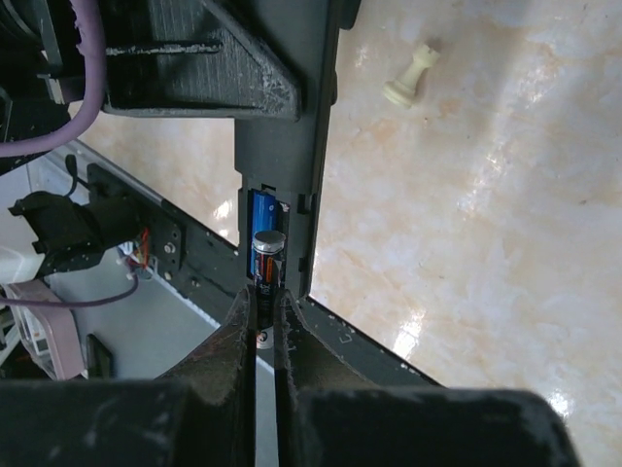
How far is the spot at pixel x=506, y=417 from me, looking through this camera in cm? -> About 3.4 centimeters
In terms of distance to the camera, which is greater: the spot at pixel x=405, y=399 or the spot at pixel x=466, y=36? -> The spot at pixel x=466, y=36
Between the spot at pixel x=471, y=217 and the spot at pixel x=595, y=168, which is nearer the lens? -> The spot at pixel x=595, y=168
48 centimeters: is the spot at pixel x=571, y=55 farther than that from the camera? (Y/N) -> N
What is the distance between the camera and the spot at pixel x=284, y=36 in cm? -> About 13.7 centimeters
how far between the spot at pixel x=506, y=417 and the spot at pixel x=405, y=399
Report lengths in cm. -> About 0.8 centimeters
